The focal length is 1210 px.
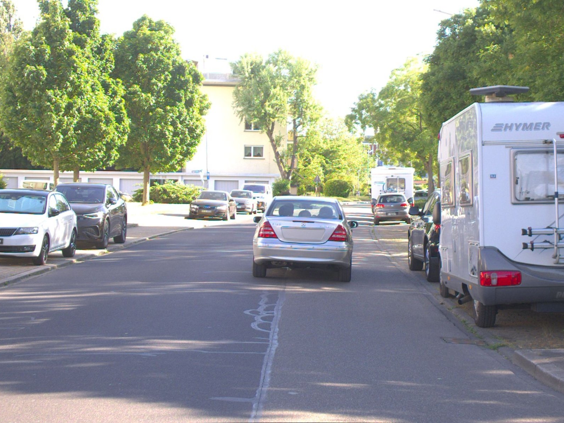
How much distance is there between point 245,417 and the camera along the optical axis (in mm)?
8045

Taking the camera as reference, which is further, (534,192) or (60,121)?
(60,121)

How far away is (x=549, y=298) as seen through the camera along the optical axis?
1333cm

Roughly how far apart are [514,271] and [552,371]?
274cm

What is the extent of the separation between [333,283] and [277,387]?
10361 mm

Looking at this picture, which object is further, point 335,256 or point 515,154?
point 335,256

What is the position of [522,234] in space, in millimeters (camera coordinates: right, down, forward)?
(2667, 252, 13368)

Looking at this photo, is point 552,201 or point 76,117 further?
point 76,117

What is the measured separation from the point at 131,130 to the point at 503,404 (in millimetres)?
55665

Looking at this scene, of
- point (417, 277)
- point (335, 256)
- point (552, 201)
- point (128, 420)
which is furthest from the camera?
point (417, 277)

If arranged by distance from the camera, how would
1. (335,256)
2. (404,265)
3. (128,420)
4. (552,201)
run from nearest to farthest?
(128,420)
(552,201)
(335,256)
(404,265)

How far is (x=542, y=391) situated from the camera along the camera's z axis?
994 centimetres

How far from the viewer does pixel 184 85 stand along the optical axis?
72449 millimetres

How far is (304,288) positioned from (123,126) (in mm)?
35120

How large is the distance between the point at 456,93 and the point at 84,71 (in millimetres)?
17421

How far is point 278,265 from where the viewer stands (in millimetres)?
20090

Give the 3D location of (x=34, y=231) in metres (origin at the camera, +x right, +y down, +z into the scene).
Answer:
(-4.78, 0.37, 23.42)

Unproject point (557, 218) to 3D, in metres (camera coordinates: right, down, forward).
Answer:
(3.04, 0.07, 13.33)

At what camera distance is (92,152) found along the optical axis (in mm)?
54008

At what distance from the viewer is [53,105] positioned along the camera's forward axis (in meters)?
51.2

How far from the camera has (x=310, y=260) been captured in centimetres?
1924

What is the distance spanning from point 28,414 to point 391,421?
2.43 metres

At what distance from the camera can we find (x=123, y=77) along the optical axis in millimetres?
65599
